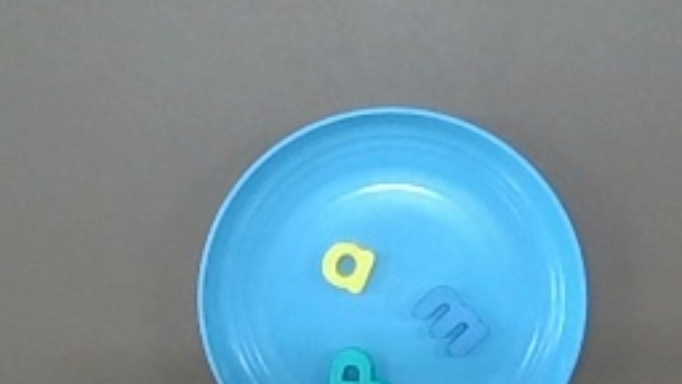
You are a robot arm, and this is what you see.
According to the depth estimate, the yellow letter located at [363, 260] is 54.4 centimetres from the camera.
